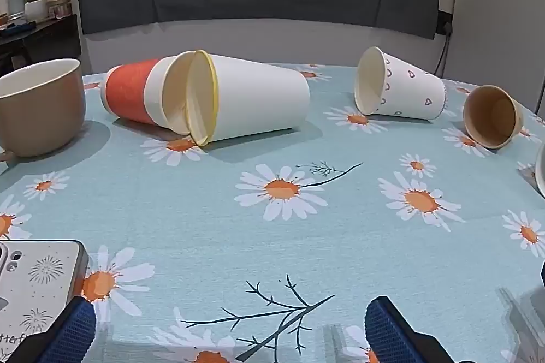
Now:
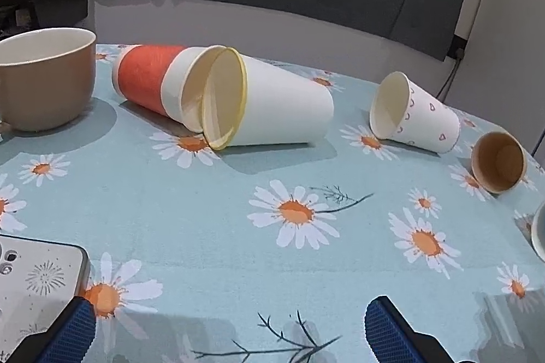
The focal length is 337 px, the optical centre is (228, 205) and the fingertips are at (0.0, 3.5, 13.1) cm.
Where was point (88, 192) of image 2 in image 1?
[86, 199]
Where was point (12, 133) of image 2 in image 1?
[16, 160]
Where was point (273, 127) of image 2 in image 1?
[255, 118]
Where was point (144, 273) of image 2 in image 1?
[137, 258]
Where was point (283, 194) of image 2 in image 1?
[269, 175]
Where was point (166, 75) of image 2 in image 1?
[146, 86]
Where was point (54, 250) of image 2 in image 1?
[54, 246]
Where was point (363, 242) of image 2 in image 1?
[353, 207]
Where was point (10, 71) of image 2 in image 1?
[4, 103]
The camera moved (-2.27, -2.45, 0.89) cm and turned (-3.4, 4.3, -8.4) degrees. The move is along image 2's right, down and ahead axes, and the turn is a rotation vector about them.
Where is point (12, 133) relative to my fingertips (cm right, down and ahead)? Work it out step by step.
Match in image 1: (16, 160)
Lens distortion: large, but it has little effect on this depth
With the camera's turn undone = (16, 160) rotated by (3.4, -4.3, 8.4) degrees = (-13, 102)
Disparity in y = 102 - 133 = -31 px
Pixels from centre = 102 - 205 = -103 px
Depth = (focal length * move down - pixels from centre * move ahead) / disparity = (337 * (-2.45) - (-103) * 0.89) / (-31) = (-825.65 - (-91.67)) / (-31) = -733.98 / (-31) = 23.7 cm
Right of the camera ~ -18.2 cm
Down from the camera ~ -6.1 cm
From the fingertips = (right, down, depth) - fingertips = (-18.2, -6.1, 23.7) - (0.0, 3.5, 13.1) = (-18.2, -9.6, 10.6) cm
Between the fingers? no
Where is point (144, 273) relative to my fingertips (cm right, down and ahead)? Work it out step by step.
Match in image 1: (137, 258)
Lens distortion: small
With the camera's turn undone = (137, 258) rotated by (3.4, -4.3, 8.4) degrees = (105, 223)
Disparity in y = 223 - 273 = -50 px
Pixels from centre = 223 - 205 = 18 px
Depth = (focal length * move down - pixels from centre * move ahead) / disparity = (337 * (-2.45) - 18 * 0.89) / (-50) = (-825.65 - 16.02) / (-50) = -841.67 / (-50) = 16.8 cm
Right of the camera ~ -4.3 cm
Down from the camera ~ 3.5 cm
From the fingertips = (right, down, depth) - fingertips = (-4.3, 3.5, 16.8) - (0.0, 3.5, 13.1) = (-4.3, 0.0, 3.7) cm
Between the fingers? no
